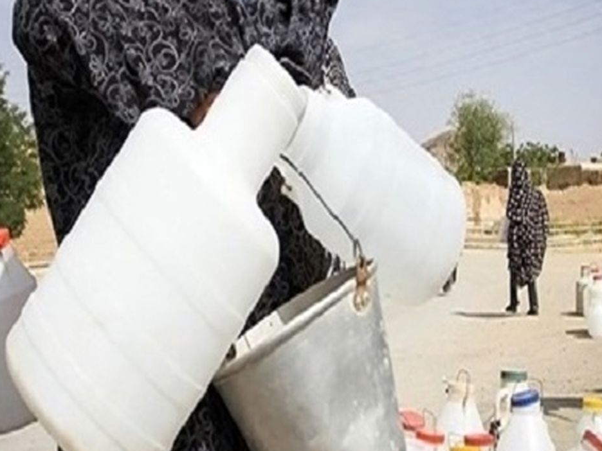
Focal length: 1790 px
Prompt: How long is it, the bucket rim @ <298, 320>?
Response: That's around 0.23 m.

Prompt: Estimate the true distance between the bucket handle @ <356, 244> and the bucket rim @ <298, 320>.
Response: It's about 0.15 m.

